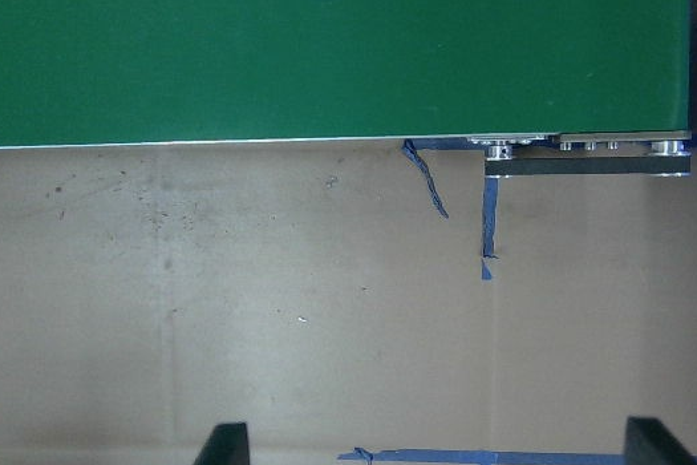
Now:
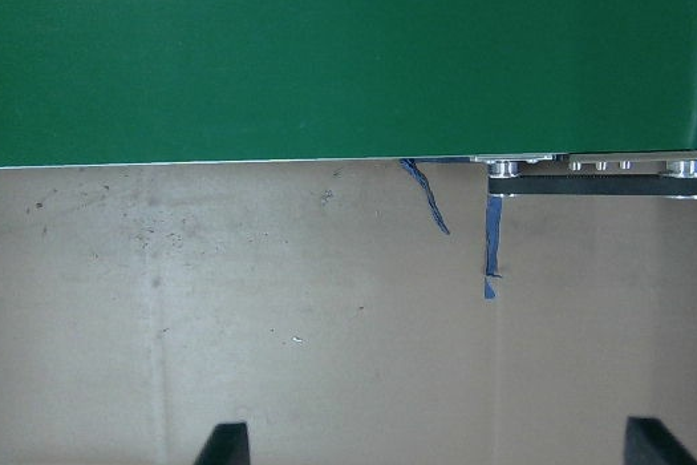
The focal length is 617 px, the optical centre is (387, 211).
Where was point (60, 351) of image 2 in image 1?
[73, 331]
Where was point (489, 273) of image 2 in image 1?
[486, 254]
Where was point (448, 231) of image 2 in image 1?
[447, 215]
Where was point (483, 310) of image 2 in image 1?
[481, 290]
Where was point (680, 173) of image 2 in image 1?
[664, 152]
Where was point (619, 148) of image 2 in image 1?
[608, 128]
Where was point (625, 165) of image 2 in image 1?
[613, 145]
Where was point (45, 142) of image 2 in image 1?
[69, 123]
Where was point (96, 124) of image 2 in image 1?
[117, 105]
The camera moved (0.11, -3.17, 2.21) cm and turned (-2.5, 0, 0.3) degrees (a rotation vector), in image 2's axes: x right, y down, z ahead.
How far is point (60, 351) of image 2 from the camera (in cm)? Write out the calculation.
Match in image 1: (73, 331)
Lens distortion: small
Corrected for the turn = (73, 331) rotated by (2.5, 0, -0.3) degrees = (76, 305)
Shift in y = 305 - 351 = -46 px
Pixels from centre = 305 - 211 = 94 px
Depth = (focal length * move down - pixels from centre * move ahead) / shift = (617 * (-3.17) - 94 * 2.21) / (-46) = (-1955.89 - 207.74) / (-46) = -2163.63 / (-46) = 47.0 cm
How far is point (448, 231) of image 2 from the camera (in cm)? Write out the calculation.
Match in image 1: (447, 215)
Lens distortion: small
Corrected for the turn = (447, 215) rotated by (2.5, 0, -0.3) degrees = (447, 188)
Shift in y = 188 - 231 = -43 px
Pixels from centre = 188 - 211 = -23 px
Depth = (focal length * move down - pixels from centre * move ahead) / shift = (617 * (-3.17) - (-23) * 2.21) / (-43) = (-1955.89 - (-50.83)) / (-43) = -1905.06 / (-43) = 44.3 cm
